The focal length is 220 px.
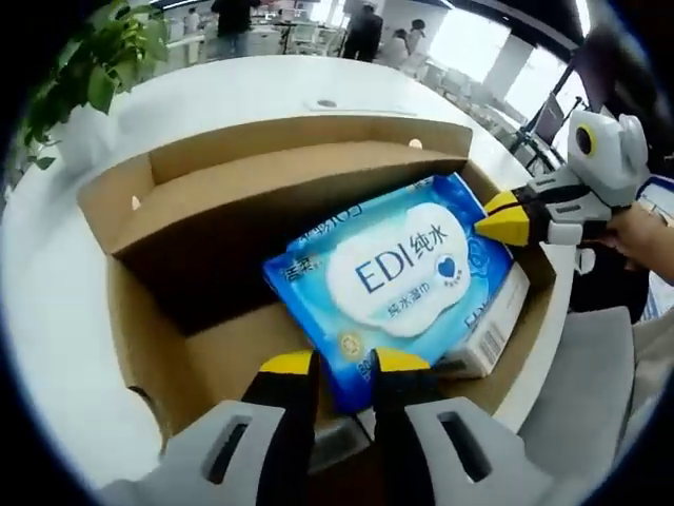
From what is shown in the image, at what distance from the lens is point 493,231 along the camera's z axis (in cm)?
15.2

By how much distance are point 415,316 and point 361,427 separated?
78mm

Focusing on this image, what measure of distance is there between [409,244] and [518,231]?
0.093 metres

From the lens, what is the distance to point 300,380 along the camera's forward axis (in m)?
0.076

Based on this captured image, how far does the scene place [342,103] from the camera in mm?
385

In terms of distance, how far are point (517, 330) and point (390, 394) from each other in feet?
0.432

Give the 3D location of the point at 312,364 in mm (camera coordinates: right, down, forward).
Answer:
(-15, 51, 90)

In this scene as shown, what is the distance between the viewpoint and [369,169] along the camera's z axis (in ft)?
0.430

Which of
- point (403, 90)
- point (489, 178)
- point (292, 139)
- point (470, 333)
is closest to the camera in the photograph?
point (470, 333)

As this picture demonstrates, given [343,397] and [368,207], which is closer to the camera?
[343,397]

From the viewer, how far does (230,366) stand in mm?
124

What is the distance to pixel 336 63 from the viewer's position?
0.625m

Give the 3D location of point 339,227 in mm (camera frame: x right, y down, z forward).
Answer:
(-4, -15, 135)

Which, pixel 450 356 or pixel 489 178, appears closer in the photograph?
pixel 450 356

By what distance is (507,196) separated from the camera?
15.2 cm

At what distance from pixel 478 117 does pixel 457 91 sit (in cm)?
230.4

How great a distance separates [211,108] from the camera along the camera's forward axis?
28.8 centimetres
